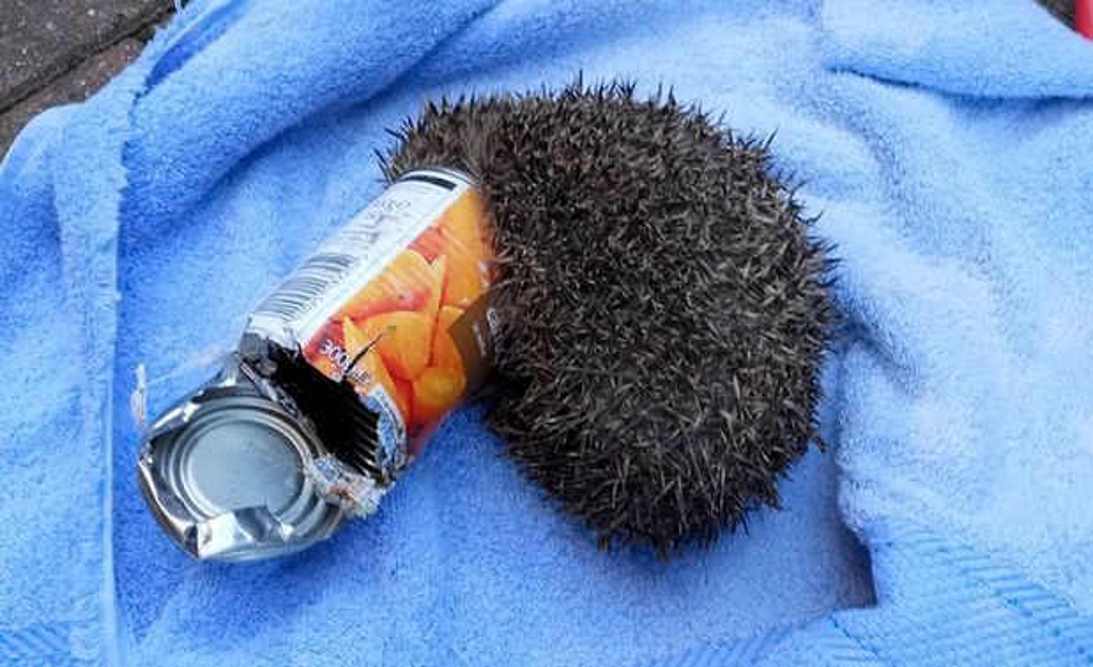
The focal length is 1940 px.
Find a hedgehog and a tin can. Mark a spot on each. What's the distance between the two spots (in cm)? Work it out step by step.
Hedgehog: pixel (641, 305), depth ≈ 64.4 cm
Tin can: pixel (333, 381), depth ≈ 65.9 cm
Difference in the image plane ≈ 10.7 cm
Depth difference = 65.9 - 64.4 = 1.5 cm
Distance = √(difference in the image plane² + depth difference²) = √(10.7² + 1.5²) = 10.8 cm
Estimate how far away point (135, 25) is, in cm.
88.0
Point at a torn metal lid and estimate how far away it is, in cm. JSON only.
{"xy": [236, 473], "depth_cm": 68.2}
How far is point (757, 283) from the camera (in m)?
0.65
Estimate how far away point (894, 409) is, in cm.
74.9
